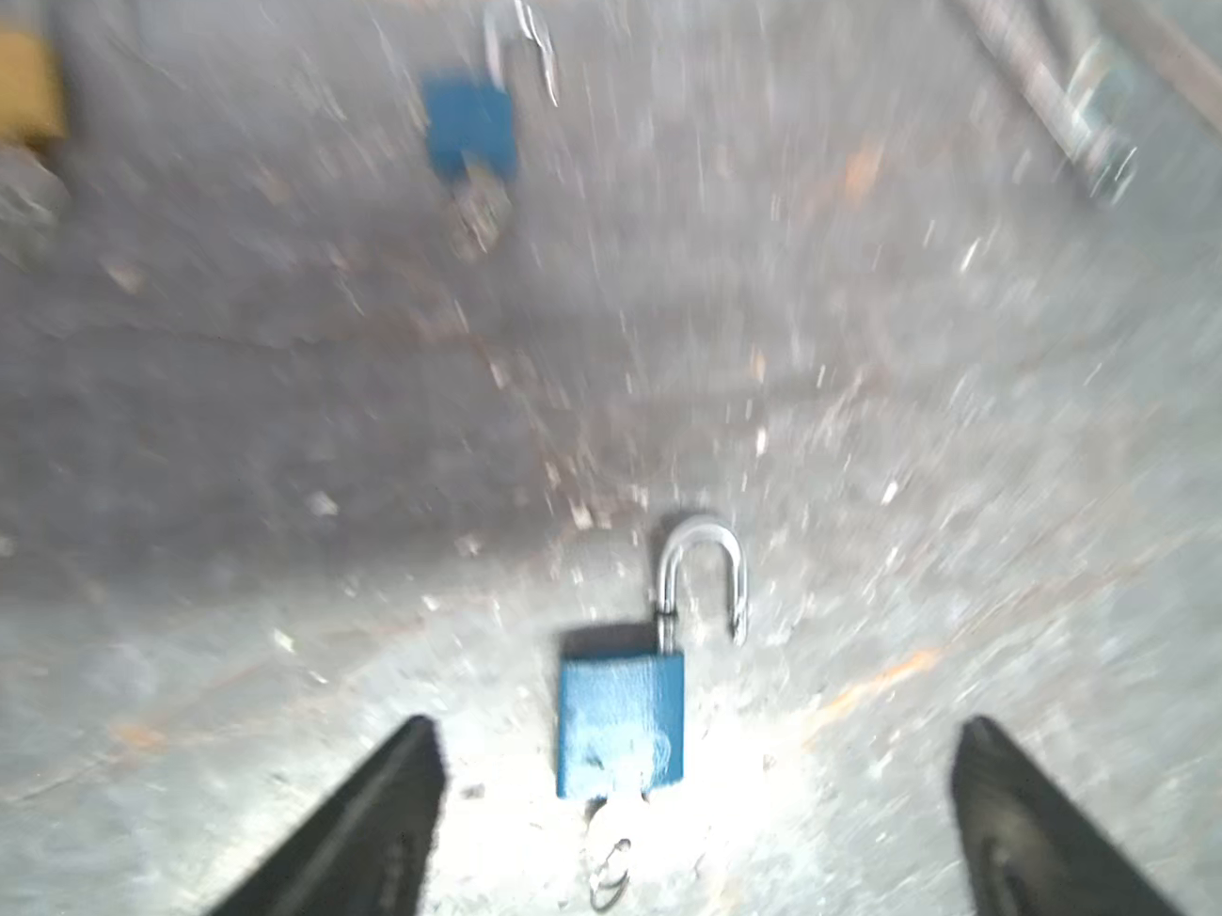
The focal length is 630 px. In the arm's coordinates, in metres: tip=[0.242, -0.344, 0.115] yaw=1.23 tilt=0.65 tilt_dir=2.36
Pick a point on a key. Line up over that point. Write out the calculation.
Key: at (615, 828)
Going straight down, the gripper lands at: (577, 612)
Offset right in the picture ≈ 0.012 m
Offset up in the picture ≈ -0.060 m
Picture right, in the arm's axes = (cos(yaw), sin(yaw)) = (cos(1.23), sin(1.23)) = (0.334, 0.942)
Picture up, in the arm's axes = (-sin(yaw), cos(yaw)) = (-0.942, 0.334)
Move = offset right × picture right + offset up × picture up = 0.012 × (0.334, 0.942) + (-0.060) × (-0.942, 0.334) = (0.061, -0.009) m
New position = tip + move = (0.242, -0.344) + (0.061, -0.009) = (0.303, -0.353) m
Distance to move = √(0.061² + (-0.009)²) = 0.062 m
Already lined up (within 0.02 m)? 0.062 ≥ 0.02, so no
